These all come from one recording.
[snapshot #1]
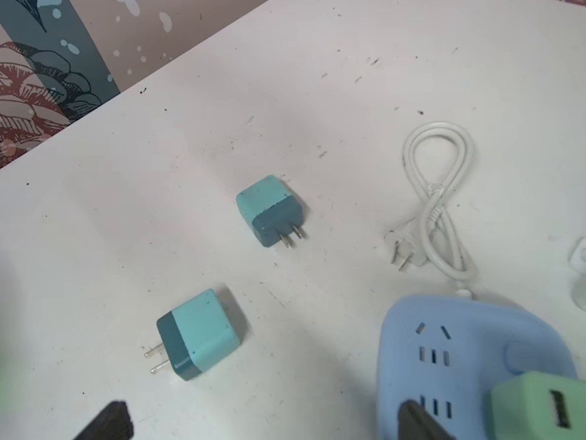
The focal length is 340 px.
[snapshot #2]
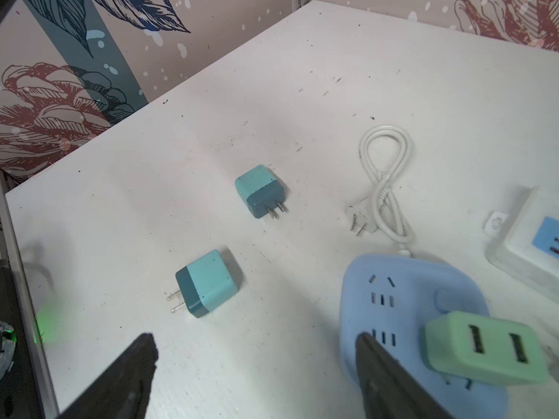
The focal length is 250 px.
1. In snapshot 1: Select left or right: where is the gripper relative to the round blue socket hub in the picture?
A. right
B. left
B.
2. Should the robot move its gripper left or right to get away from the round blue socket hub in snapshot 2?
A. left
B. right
A.
